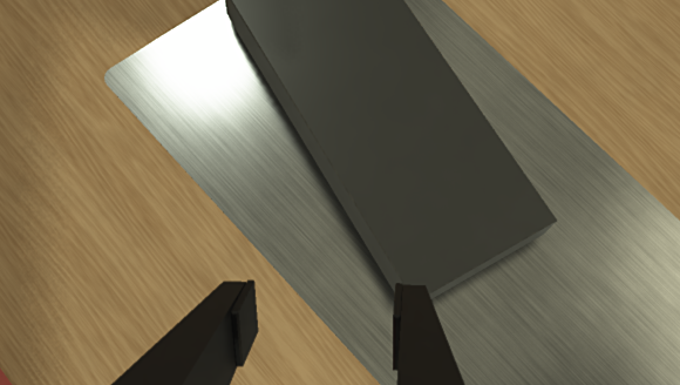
1. In this picture, how far from the camera is the box @ (x=386, y=119)?
1) 26 centimetres 2) 40 centimetres 3) 17 centimetres
2
2. Taking 20 centimetres as the threshold, is point (x=571, y=40) beyond it from the camera?
1) No 2) Yes
2
3. What is the true 3D distance from the box @ (x=386, y=119) to point (x=593, y=21)?
1) 9 centimetres 2) 19 centimetres
2
4. which is nearer, point (x=326, y=217) or point (x=593, y=21)
1) point (x=326, y=217) 2) point (x=593, y=21)
1
